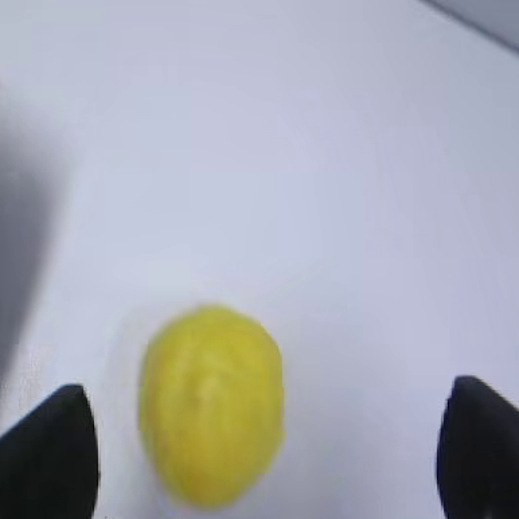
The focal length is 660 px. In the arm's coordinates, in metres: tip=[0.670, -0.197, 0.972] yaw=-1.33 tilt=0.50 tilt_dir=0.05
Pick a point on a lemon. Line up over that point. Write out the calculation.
Lemon: at (211, 401)
Spot straight below the gripper: (232, 388)
Offset right in the picture ~ -0.008 m
Offset up in the picture ~ -0.004 m
Picture right, in the arm's axes = (cos(yaw), sin(yaw)) = (cos(-1.33), sin(-1.33)) = (0.238, -0.971)
Picture up, in the arm's axes = (-sin(yaw), cos(yaw)) = (0.971, 0.238)
Move = offset right * picture right + offset up * picture up = -0.008 * (0.238, -0.971) + (-0.004) * (0.971, 0.238) = (-0.006, 0.007) m
New position = tip + move = (0.670, -0.197) + (-0.006, 0.007) = (0.664, -0.190) m
Distance to move = sqrt((-0.006)**2 + 0.007**2) = 0.009 m
Lined up to begin with (within 0.02 m)? 0.009 < 0.02, so yes
